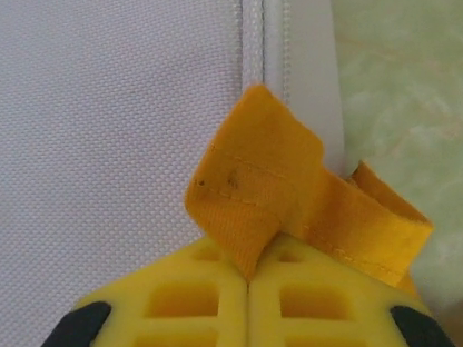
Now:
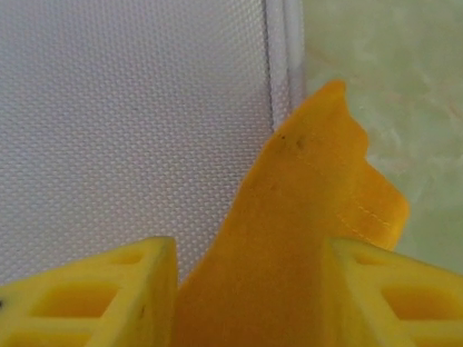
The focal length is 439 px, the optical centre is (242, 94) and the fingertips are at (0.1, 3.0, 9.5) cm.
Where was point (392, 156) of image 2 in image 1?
[440, 123]
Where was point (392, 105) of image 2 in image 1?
[433, 73]
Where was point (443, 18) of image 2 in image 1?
out of view
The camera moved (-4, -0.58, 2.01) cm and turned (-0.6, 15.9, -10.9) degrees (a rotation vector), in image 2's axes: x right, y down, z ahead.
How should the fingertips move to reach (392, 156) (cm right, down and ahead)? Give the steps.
Same point in image 1: (440, 123)
Lens distortion: small
Corrected for the turn = (440, 123) rotated by (0.6, -15.9, 10.9) degrees = (300, 139)
Parallax in x = 300 − 392 = -92 px
Pixels from centre = 300 − 242 = 58 px
Depth = (focal length × move right − pixels from centre × move ahead) ÷ parallax = (439 × (-4) − 58 × 2.01) ÷ (-92) = (-1756 − 116.58) ÷ (-92) = -1872.58 ÷ (-92) = 20.4 cm
Right of the camera = (x − centre x) × depth ÷ focal length = (392 − 242) × 20.4 ÷ 439 = 7.0 cm
Down from the camera = (y − centre y) × depth ÷ focal length = (156 − 94) × 20.4 ÷ 439 = 2.9 cm
Offset = (right, down, depth) − fingertips = (7.0, 2.9, 20.4) − (0.1, 3.0, 9.5) = (6.9, -0.1, 10.9) cm
Between the fingers? no
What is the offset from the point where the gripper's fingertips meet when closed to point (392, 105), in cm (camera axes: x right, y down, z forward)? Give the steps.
Same point in image 1: (433, 73)
Lens distortion: small
Corrected for the turn = (433, 73) rotated by (0.6, -15.9, 10.9) degrees = (302, 93)
Parallax in x = 302 − 392 = -90 px
Pixels from centre = 302 − 242 = 60 px
Depth = (focal length × move right − pixels from centre × move ahead) ÷ parallax = (439 × (-4) − 60 × 2.01) ÷ (-90) = (-1756 − 120.6) ÷ (-90) = -1876.6 ÷ (-90) = 20.9 cm
Right of the camera = (x − centre x) × depth ÷ focal length = (392 − 242) × 20.9 ÷ 439 = 7.1 cm
Down from the camera = (y − centre y) × depth ÷ focal length = (105 − 94) × 20.9 ÷ 439 = 0.5 cm
Offset = (right, down, depth) − fingertips = (7.1, 0.5, 20.9) − (0.1, 3.0, 9.5) = (7.0, -2.5, 11.4) cm
Between the fingers? no
